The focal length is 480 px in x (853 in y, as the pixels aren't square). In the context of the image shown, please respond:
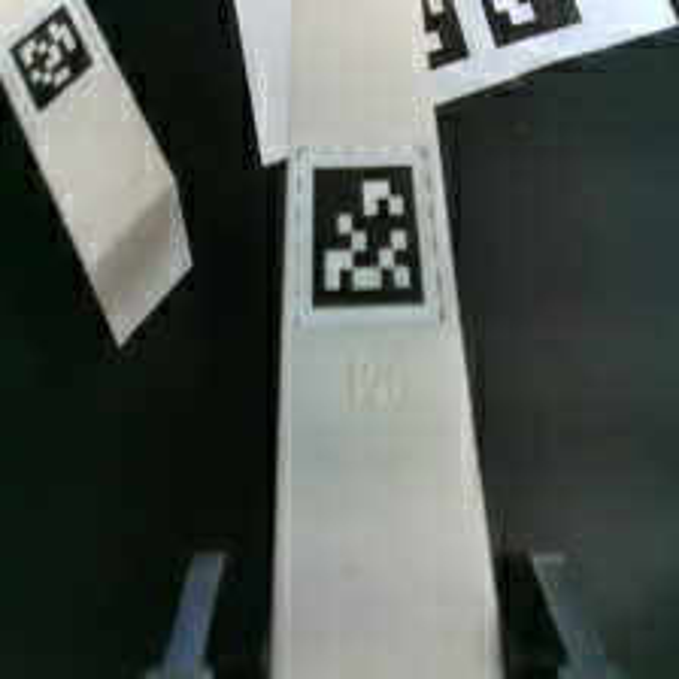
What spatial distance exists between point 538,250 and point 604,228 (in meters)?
0.031

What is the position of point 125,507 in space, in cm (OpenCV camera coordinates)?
(-7.1, 3.2, 15.5)

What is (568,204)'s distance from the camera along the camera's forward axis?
201mm

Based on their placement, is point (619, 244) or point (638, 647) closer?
point (638, 647)

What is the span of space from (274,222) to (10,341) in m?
0.094

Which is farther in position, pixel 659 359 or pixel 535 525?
pixel 659 359

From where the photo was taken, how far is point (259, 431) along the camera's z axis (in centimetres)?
16.5

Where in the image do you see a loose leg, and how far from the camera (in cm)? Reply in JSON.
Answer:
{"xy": [371, 456], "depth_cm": 7.6}

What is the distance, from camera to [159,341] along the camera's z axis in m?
0.170

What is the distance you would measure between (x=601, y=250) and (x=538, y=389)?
4.9cm

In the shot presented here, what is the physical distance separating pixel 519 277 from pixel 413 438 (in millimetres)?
129

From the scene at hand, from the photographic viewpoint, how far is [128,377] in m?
0.166

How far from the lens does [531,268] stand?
0.192 m

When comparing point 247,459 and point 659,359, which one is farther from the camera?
point 659,359

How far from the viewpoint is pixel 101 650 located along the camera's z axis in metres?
0.144

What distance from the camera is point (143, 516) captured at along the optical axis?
155 mm

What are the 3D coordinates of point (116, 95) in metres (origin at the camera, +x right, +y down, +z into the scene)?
(-0.076, -0.045, 0.161)

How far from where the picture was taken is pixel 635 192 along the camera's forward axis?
0.205 meters
